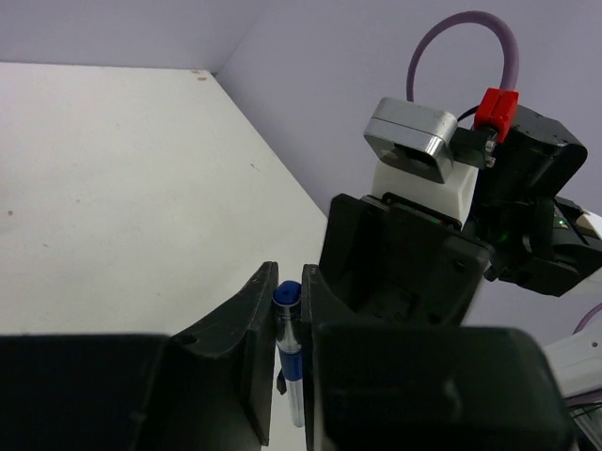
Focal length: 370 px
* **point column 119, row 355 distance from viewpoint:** 33 mm.
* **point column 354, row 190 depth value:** 836 mm.
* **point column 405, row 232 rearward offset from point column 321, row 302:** 110 mm.
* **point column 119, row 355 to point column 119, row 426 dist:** 6 mm.
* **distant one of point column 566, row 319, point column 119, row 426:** Point column 566, row 319.
